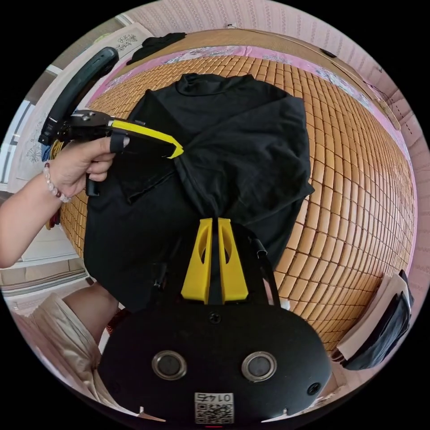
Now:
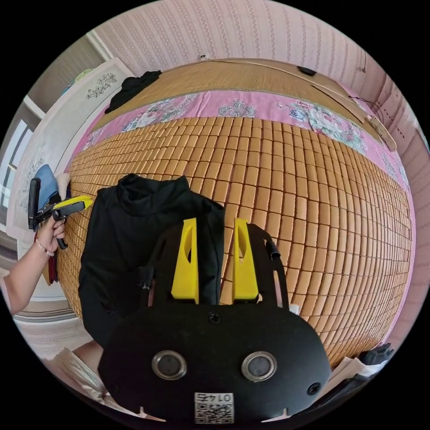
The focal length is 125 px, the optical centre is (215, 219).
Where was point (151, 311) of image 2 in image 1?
on the gripper
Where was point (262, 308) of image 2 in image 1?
on the gripper
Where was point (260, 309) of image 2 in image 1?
on the gripper
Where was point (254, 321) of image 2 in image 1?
on the gripper
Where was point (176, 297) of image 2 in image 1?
on the gripper
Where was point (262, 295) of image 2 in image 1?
on the gripper
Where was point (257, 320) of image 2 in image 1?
on the gripper
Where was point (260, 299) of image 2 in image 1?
on the gripper
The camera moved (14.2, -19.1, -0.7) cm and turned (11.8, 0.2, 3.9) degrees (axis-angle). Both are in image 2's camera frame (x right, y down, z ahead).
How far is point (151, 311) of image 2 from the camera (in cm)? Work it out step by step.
Match in image 1: it moves with the camera, so can't triangulate
Depth by eye ≈ 4.4 cm
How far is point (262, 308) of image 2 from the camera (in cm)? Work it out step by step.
Match in image 1: it moves with the camera, so can't triangulate
Depth by eye ≈ 4.6 cm
